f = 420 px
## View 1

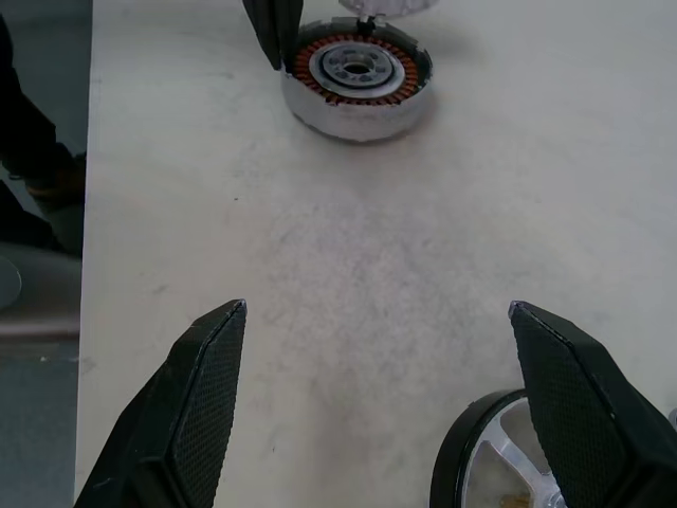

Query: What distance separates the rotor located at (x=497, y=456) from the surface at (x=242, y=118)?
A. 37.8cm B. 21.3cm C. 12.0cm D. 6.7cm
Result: B. 21.3cm
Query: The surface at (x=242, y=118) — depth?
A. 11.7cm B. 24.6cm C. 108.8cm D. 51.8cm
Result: B. 24.6cm
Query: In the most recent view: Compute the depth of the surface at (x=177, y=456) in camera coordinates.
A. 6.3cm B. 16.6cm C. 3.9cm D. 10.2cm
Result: A. 6.3cm
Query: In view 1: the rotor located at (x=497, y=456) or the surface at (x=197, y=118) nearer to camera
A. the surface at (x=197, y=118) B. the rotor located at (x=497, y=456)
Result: B. the rotor located at (x=497, y=456)
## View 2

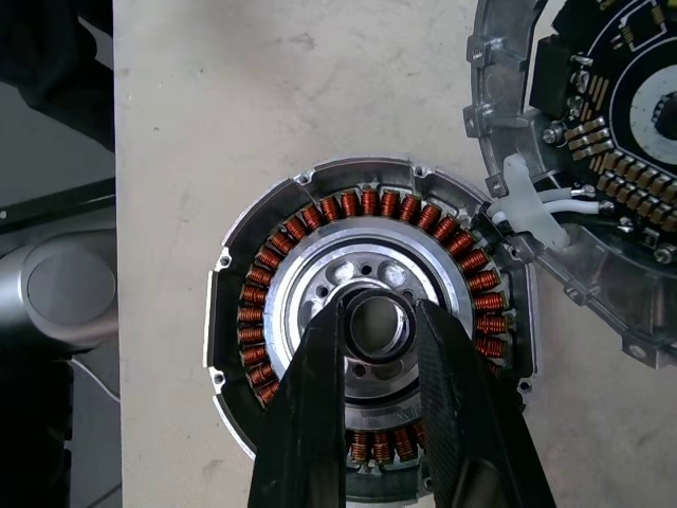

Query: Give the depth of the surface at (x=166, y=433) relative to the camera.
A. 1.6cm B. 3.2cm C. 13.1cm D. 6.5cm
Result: C. 13.1cm
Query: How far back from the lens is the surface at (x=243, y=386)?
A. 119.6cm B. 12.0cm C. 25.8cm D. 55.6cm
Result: B. 12.0cm
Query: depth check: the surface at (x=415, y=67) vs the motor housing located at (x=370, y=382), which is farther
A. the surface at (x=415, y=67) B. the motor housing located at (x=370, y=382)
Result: A. the surface at (x=415, y=67)
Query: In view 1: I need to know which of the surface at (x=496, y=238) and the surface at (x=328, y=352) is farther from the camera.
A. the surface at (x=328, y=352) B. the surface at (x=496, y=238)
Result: B. the surface at (x=496, y=238)
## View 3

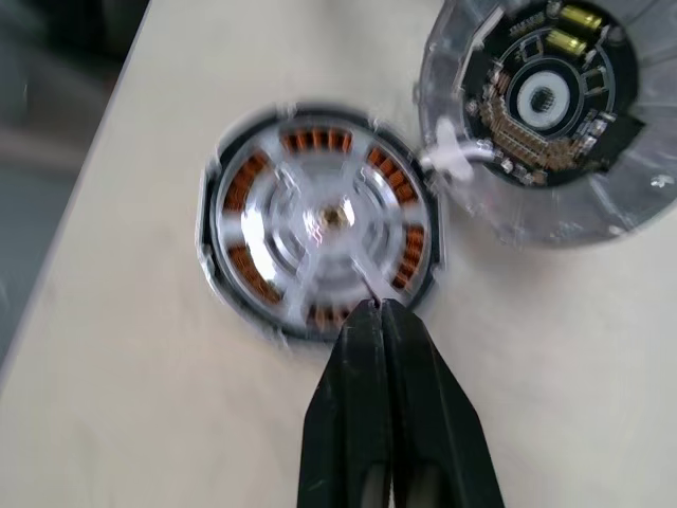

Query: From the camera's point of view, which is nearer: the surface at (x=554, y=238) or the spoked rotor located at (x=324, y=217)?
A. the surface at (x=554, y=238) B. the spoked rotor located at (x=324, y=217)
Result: A. the surface at (x=554, y=238)
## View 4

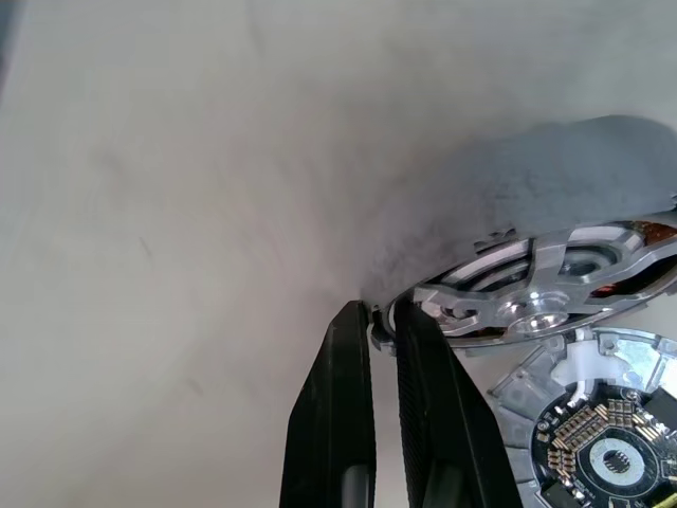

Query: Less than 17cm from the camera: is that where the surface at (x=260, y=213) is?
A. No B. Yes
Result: B. Yes
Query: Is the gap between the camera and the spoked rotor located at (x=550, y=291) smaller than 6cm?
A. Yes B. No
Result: B. No
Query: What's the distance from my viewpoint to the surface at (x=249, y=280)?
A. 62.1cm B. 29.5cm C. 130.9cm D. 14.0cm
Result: D. 14.0cm
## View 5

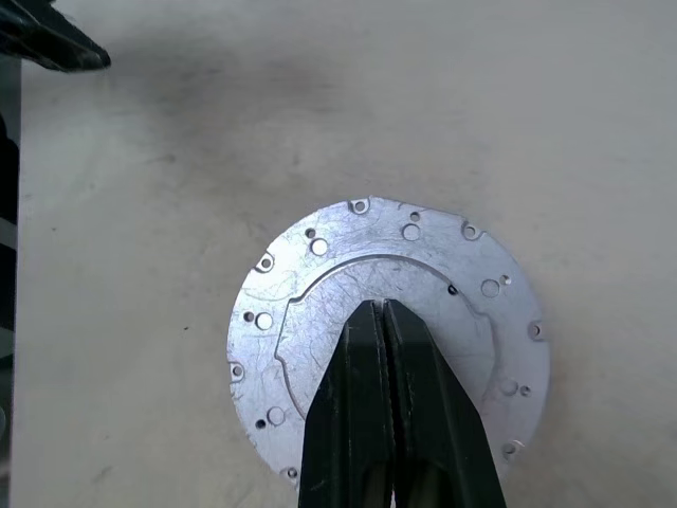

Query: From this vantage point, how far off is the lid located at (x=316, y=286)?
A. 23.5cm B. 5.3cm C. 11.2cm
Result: C. 11.2cm
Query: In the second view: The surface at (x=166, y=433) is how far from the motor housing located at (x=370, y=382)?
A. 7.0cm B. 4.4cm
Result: A. 7.0cm
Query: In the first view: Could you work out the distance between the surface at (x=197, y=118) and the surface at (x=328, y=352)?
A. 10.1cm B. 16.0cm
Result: B. 16.0cm
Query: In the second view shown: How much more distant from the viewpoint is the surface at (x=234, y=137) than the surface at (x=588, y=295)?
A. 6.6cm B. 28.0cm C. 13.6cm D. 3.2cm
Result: A. 6.6cm
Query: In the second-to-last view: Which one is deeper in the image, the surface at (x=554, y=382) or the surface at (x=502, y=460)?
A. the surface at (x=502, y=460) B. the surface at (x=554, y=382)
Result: B. the surface at (x=554, y=382)
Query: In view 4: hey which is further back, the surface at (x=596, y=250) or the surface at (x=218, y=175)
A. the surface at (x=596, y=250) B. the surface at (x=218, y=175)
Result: B. the surface at (x=218, y=175)
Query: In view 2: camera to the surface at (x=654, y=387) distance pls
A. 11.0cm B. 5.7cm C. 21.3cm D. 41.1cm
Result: A. 11.0cm
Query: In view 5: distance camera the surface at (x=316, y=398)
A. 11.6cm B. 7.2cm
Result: B. 7.2cm
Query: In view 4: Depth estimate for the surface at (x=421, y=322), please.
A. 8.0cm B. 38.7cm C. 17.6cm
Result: A. 8.0cm
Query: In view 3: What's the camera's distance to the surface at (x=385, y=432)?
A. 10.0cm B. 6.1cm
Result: B. 6.1cm
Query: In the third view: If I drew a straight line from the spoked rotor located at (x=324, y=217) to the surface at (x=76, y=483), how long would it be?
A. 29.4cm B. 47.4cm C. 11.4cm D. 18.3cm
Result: C. 11.4cm
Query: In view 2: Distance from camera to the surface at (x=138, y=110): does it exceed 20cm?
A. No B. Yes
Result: A. No
